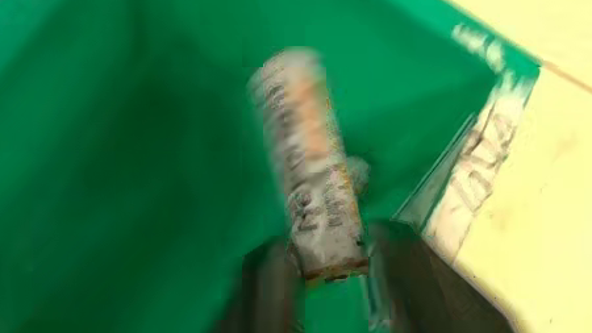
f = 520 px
How broad is the battery (centimeters)? Return JSON. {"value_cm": 1.5}
I want to know how far the battery is from the camera. (Unit: centimeters) Return JSON. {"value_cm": 10.4}
